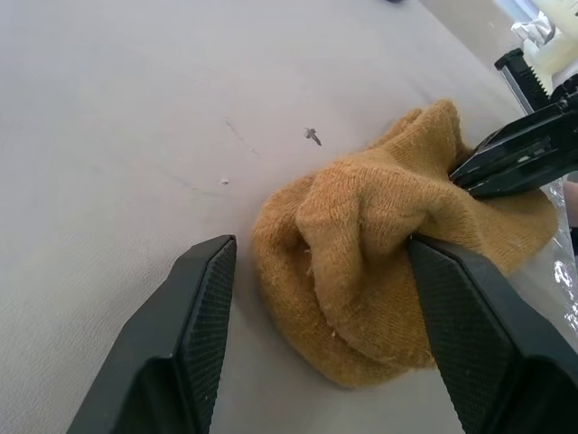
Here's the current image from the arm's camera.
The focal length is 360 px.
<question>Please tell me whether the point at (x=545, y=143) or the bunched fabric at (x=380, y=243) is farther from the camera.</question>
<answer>The point at (x=545, y=143)</answer>
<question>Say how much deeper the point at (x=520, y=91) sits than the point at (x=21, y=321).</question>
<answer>134mm</answer>
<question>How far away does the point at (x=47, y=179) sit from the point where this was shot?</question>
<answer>90mm</answer>
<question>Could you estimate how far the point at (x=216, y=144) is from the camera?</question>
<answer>123mm</answer>
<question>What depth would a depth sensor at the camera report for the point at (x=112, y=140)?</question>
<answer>105mm</answer>
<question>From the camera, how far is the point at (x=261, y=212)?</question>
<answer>108mm</answer>
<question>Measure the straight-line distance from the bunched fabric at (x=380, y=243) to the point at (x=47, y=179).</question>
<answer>89mm</answer>
